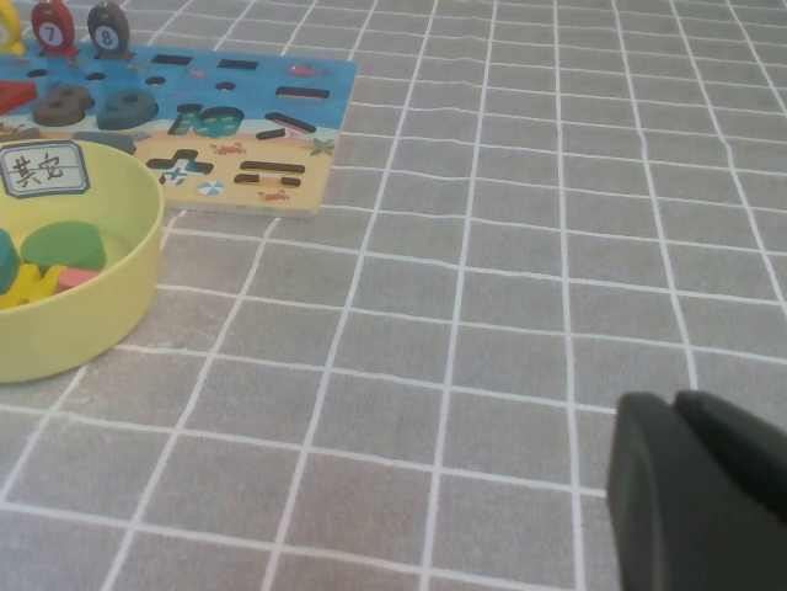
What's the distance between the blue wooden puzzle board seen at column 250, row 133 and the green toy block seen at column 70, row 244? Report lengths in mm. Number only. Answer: 138
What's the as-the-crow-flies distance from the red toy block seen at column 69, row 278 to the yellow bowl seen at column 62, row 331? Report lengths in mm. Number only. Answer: 41
